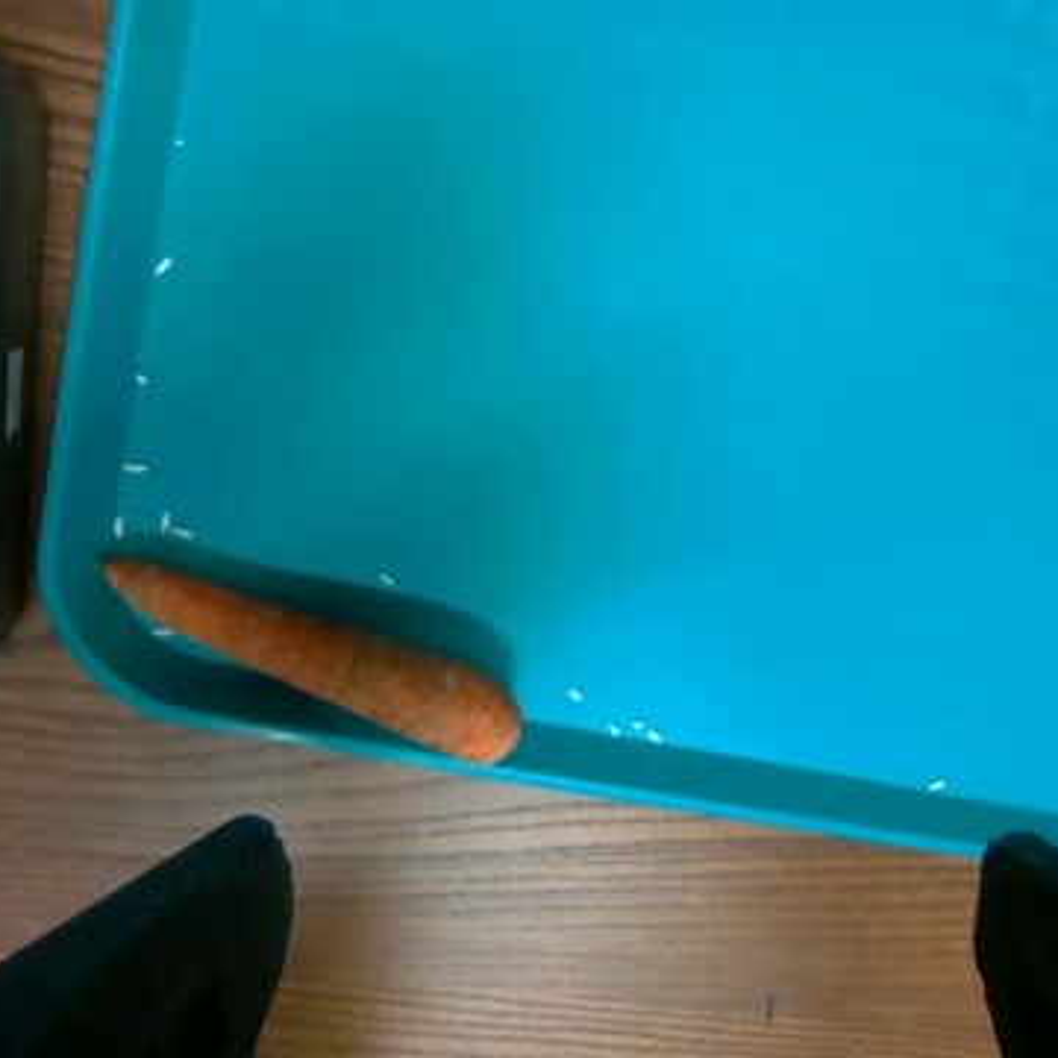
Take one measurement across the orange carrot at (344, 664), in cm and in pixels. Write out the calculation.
Actual size ≈ 12.7 cm
Endpoints: (103, 568), (518, 734)
Apparent size = √((518 − 103)² + (734 − 568)²) = 447 px
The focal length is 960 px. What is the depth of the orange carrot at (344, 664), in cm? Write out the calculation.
Distance from the camera = focal length × actual size ÷ apparent size = 960 × 12.7 ÷ 447 = 27.3 cm
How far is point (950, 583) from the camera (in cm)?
32.5
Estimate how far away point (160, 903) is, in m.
0.073
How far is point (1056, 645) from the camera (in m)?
0.338
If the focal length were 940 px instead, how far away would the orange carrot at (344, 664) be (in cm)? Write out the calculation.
Distance from the camera = focal length × actual size ÷ apparent size = 940 × 12.7 ÷ 447 = 26.7 cm
